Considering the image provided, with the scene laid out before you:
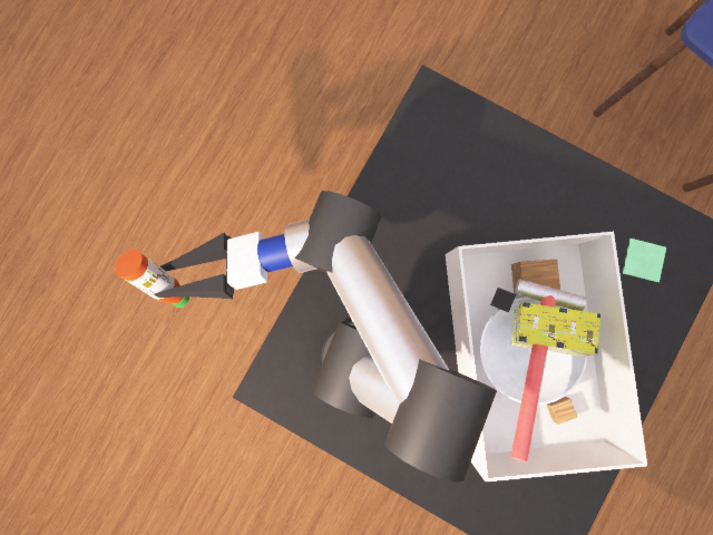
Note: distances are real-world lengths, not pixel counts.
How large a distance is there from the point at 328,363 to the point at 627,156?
137.9cm

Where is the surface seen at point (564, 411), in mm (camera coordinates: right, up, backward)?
(374, -259, -843)

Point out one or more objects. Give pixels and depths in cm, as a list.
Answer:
- block (562, 410): 84.3 cm
- hammer (537, 363): 74.5 cm
- bottle (147, 276): 70.9 cm

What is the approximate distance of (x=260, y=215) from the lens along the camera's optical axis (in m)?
1.540

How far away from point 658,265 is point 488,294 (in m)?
0.330

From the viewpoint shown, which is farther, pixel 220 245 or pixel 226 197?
pixel 226 197

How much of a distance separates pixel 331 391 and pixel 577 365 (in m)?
0.463

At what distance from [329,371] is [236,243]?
0.249 metres

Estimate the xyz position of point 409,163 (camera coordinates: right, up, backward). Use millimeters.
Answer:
(103, 203, -916)

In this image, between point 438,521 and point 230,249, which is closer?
point 230,249

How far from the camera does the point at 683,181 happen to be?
60.63 inches

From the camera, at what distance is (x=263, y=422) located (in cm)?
148.4

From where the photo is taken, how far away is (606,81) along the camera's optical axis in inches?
61.82

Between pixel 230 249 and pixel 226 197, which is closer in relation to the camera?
pixel 230 249

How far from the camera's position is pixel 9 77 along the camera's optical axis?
5.202 feet

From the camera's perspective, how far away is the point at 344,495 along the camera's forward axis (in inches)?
57.62

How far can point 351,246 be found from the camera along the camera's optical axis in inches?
25.78

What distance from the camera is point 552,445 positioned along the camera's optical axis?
0.866m
